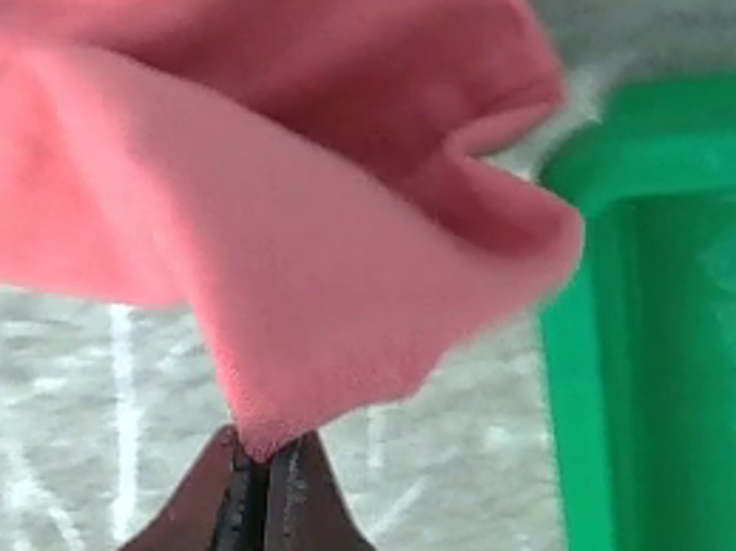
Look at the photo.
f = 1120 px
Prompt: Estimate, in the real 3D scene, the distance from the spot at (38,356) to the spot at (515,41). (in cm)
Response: 17.4 cm

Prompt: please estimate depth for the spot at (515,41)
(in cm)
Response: 23.4 cm

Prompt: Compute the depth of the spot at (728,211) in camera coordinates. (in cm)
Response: 26.7 cm

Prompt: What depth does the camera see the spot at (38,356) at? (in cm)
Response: 32.7 cm

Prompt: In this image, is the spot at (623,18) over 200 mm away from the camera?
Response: yes

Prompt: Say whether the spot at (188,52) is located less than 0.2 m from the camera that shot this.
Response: no

